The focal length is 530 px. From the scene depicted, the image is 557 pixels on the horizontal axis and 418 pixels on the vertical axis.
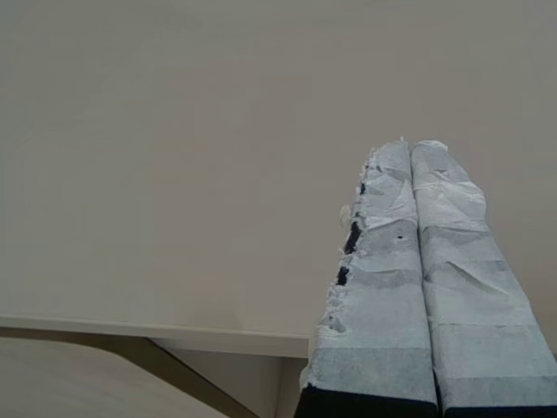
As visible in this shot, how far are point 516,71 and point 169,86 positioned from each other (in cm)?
18.2

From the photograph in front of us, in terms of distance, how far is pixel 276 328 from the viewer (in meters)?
0.21

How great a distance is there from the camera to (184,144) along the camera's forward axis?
10.51 inches

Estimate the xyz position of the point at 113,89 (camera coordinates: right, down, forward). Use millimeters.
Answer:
(-84, -62, 292)

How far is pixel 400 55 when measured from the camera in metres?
0.28

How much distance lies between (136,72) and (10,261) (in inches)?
4.48

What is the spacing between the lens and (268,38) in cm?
29.8

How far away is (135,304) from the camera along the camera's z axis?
226 millimetres

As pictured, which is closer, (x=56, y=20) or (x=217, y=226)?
(x=217, y=226)

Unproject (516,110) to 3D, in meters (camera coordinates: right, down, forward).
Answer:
(0.118, -0.049, 0.250)

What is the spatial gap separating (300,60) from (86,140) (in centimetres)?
11.4

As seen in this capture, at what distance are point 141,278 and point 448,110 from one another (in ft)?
0.53

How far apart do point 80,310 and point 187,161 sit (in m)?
0.08

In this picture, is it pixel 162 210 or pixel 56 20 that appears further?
pixel 56 20

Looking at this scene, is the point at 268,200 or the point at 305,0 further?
the point at 305,0

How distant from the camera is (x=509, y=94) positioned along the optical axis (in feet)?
0.84

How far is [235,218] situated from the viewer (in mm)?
241

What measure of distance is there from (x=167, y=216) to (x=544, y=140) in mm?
178

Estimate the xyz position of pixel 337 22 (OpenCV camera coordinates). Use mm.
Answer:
(34, -106, 298)

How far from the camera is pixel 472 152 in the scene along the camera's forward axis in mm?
241

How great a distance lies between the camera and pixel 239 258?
230 mm
